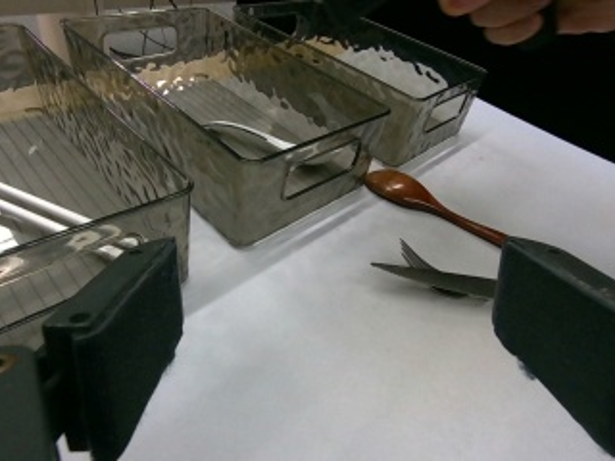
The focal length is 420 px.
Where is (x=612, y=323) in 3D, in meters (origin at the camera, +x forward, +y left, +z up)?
(0.066, -0.049, -0.015)

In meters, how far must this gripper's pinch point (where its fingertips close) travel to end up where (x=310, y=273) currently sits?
0.184

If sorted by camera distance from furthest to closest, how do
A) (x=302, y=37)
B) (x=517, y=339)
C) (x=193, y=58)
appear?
(x=302, y=37)
(x=193, y=58)
(x=517, y=339)

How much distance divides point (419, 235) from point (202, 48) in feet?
1.054

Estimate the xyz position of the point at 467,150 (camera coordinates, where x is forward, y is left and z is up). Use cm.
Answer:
(47.9, -18.4, 9.2)

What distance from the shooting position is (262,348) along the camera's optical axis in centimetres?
24.6

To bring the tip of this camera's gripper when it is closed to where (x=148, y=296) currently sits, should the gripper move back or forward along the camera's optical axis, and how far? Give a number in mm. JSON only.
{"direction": "back", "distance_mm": 33}

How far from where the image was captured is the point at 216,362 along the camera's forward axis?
0.234m

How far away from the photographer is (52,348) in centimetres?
6.4

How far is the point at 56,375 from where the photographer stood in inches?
2.54

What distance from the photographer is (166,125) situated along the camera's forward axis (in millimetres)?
296

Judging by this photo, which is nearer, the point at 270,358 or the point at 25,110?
the point at 270,358

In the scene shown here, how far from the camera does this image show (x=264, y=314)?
0.264 m

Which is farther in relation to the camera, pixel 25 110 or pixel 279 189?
pixel 25 110

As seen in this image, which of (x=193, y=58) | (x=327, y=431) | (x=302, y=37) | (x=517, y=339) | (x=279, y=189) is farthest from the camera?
(x=302, y=37)

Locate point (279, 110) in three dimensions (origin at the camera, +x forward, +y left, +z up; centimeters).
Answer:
(43.1, 2.9, 12.4)

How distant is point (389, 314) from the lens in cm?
28.3

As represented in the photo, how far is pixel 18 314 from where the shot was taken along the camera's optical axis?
230mm

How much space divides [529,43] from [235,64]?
29.6cm

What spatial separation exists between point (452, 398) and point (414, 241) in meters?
0.134

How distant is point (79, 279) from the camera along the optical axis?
0.830 feet

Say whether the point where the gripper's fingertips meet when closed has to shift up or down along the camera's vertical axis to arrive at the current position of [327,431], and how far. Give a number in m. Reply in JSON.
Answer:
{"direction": "down", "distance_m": 0.097}

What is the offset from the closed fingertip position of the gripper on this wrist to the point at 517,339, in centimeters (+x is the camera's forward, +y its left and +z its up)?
(-2.6, -3.5, -1.5)

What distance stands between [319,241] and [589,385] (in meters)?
0.256

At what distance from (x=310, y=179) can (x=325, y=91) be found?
0.081 m

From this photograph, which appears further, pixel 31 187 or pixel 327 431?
pixel 31 187
